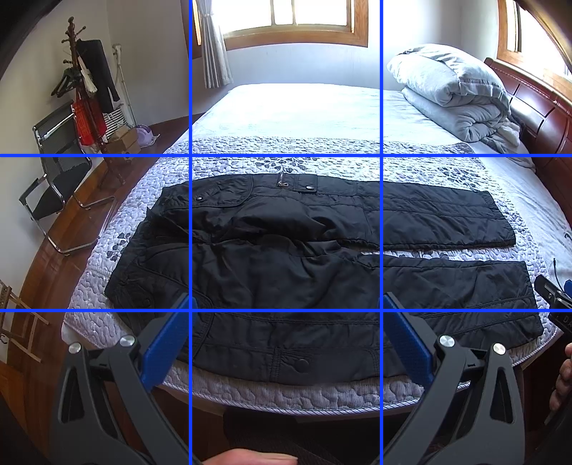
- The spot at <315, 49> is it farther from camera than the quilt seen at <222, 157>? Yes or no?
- Yes
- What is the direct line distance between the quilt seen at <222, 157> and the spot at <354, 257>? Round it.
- 46 centimeters
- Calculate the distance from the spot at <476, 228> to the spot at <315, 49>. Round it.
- 206 centimeters
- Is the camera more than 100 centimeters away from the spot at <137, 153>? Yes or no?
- Yes
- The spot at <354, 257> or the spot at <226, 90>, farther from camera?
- The spot at <226, 90>
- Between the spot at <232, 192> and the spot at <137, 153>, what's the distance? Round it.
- 243 centimeters
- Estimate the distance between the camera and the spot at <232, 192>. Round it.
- 46 centimeters
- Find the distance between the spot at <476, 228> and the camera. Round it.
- 36 centimeters
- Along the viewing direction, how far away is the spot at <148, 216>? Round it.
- 40 centimeters
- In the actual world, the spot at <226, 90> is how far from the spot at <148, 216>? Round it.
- 202 centimeters
